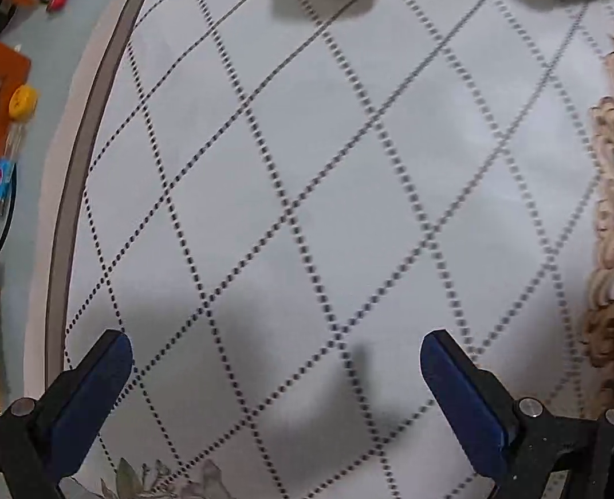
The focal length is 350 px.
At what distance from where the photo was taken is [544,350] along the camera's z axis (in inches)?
5.86

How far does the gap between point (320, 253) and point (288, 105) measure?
0.079m

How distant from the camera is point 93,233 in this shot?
0.614 feet

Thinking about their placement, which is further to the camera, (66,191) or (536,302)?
(66,191)

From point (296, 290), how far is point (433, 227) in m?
0.072

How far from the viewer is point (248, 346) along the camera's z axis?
0.559ft

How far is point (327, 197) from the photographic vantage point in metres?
0.168

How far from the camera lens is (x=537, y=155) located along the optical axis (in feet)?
0.502

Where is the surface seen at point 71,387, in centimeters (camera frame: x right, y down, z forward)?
(-5.9, 3.7, 7.0)

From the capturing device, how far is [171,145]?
0.181 metres

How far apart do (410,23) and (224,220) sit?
0.154 meters

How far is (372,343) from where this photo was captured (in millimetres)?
162

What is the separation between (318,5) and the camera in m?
0.173

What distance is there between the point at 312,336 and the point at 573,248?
147 millimetres

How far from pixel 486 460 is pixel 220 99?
0.650 feet

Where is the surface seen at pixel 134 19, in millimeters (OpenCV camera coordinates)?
(-122, -166, 191)

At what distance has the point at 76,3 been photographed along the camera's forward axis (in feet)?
0.688

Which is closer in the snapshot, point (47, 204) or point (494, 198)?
point (494, 198)

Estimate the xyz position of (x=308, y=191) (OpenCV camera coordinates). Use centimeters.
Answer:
(0.1, -2.8, 17.0)

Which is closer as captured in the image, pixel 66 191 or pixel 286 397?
pixel 286 397
